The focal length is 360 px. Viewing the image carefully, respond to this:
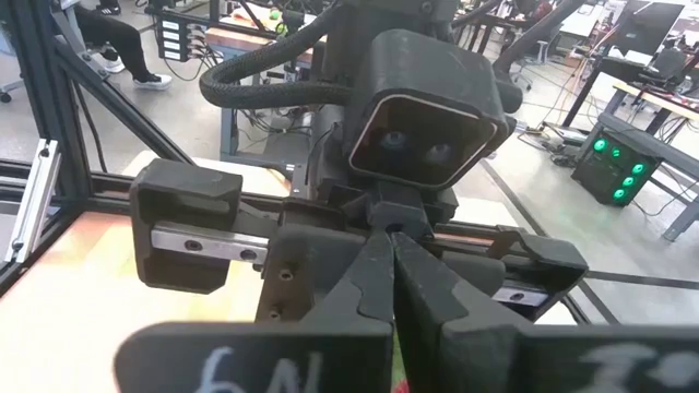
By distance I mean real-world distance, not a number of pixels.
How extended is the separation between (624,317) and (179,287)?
2.37 meters

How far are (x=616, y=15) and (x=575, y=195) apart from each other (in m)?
1.89

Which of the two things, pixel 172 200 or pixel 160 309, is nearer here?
pixel 172 200

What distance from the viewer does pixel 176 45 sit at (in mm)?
1630

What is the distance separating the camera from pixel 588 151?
3.17 metres

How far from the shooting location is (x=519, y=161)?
3.35m

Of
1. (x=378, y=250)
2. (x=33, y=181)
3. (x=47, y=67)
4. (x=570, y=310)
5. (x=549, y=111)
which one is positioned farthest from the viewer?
(x=549, y=111)

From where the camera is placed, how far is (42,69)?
396mm

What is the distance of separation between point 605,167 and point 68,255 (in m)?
3.56

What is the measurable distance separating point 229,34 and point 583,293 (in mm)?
2277

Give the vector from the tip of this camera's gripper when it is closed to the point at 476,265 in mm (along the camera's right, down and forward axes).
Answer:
(35, 7, 21)

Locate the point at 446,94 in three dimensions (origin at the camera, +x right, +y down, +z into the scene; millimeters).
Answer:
(30, -32, 112)

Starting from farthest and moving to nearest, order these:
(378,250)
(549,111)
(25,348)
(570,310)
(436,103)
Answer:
(549,111) > (570,310) > (25,348) > (436,103) > (378,250)

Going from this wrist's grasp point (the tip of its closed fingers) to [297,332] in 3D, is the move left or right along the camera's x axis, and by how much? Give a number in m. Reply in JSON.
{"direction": "left", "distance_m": 0.016}

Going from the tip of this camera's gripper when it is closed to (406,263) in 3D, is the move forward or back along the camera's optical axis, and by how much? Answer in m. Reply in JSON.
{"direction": "back", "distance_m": 0.027}

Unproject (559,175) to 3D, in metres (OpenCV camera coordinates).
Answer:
(1.927, -0.181, 3.278)

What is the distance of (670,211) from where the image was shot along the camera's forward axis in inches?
116.08

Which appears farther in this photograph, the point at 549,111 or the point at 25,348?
the point at 549,111

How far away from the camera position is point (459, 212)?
711mm

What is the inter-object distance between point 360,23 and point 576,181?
12.088 ft

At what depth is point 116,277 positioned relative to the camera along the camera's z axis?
0.42 metres

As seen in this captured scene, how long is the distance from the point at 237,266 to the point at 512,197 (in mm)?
2630

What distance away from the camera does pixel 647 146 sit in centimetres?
280.1

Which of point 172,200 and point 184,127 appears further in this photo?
point 184,127

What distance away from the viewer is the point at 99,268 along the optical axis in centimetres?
43.2

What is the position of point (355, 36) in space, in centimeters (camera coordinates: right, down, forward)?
(0.2, -7.4, 16.6)

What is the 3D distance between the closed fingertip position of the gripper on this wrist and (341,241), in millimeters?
19
